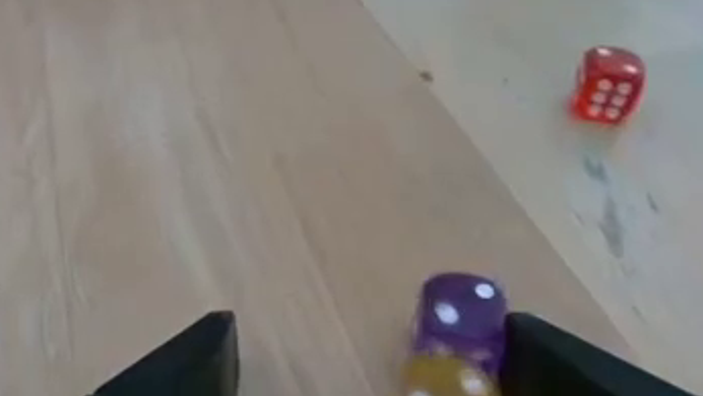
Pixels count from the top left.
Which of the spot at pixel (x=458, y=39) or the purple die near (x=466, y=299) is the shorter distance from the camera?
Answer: Between the spot at pixel (x=458, y=39) and the purple die near (x=466, y=299), the one that comes first in depth is the purple die near (x=466, y=299).
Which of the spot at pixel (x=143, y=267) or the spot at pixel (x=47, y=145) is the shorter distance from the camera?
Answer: Between the spot at pixel (x=143, y=267) and the spot at pixel (x=47, y=145), the one that comes first in depth is the spot at pixel (x=143, y=267).
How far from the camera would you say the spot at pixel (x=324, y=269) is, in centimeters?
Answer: The z-distance from the camera to the spot at pixel (x=324, y=269) is 12.1 centimetres.
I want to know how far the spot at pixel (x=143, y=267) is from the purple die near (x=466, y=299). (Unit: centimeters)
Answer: The spot at pixel (x=143, y=267) and the purple die near (x=466, y=299) are 5.8 centimetres apart.
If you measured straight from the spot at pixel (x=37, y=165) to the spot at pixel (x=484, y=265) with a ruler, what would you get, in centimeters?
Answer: The actual distance between the spot at pixel (x=37, y=165) and the spot at pixel (x=484, y=265) is close to 9.4 centimetres.
